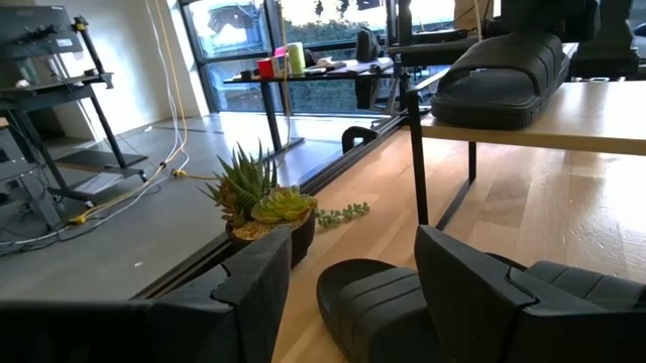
The camera sees the spot at pixel (x=148, y=37) at a depth of 4.57 m.
The spot at pixel (x=343, y=67) lies at roughly 2.36 m from the camera.
Measured in 3D, the distance from the spot at pixel (x=282, y=59) to the spot at pixel (x=427, y=234) is 2.63 m.
